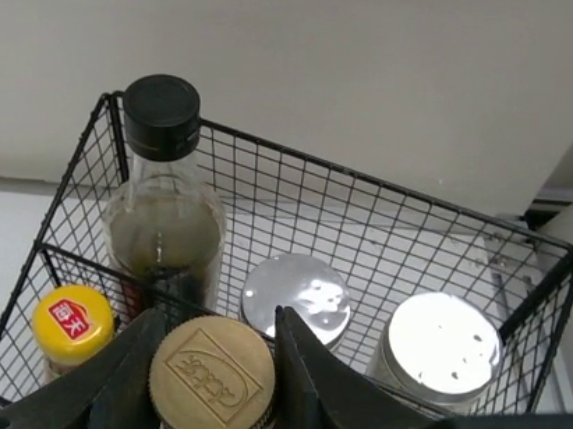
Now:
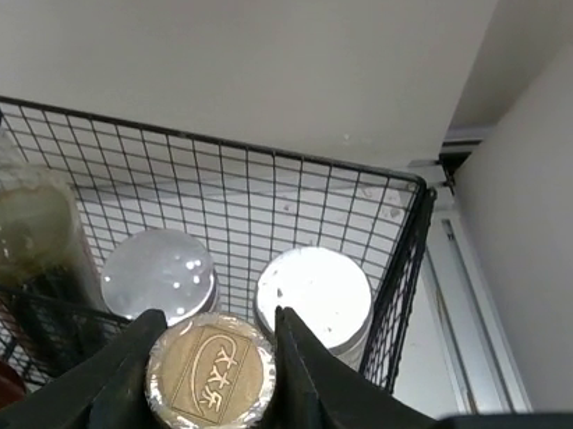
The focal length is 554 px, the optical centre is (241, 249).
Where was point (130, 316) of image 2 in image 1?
[269, 335]
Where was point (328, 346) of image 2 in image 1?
[455, 391]
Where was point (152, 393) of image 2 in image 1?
moved
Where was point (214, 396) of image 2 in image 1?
moved
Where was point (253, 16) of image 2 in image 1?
[381, 57]
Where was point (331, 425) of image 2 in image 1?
on the gripper
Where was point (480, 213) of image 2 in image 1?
hidden
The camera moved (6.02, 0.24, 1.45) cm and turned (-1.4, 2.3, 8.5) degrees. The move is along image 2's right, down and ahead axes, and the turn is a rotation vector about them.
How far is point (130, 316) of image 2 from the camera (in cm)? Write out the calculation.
Same point in image 1: (269, 335)
Lens distortion: small
Without the rotation = (269, 335) rotated by (1.4, -2.3, -8.5) degrees = (258, 318)
Disparity in x = 258 - 130 = 128 px
Pixels from centre = 258 - 241 = 17 px
Depth = (focal length × move right - pixels from centre × move ahead) / disparity = (554 × 6.02 - 17 × 1.45) / 128 = (3335.08 - 24.65) / 128 = 3310.43 / 128 = 25.9 cm
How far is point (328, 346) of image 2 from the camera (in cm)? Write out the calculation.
Same point in image 1: (455, 391)
Lens distortion: small
Without the rotation = (455, 391) rotated by (1.4, -2.3, -8.5) degrees = (446, 344)
Disparity in x = 446 - 328 = 118 px
Pixels from centre = 446 - 241 = 205 px
Depth = (focal length × move right - pixels from centre × move ahead) / disparity = (554 × 6.02 - 205 × 1.45) / 118 = (3335.08 - 297.25) / 118 = 3037.83 / 118 = 25.7 cm
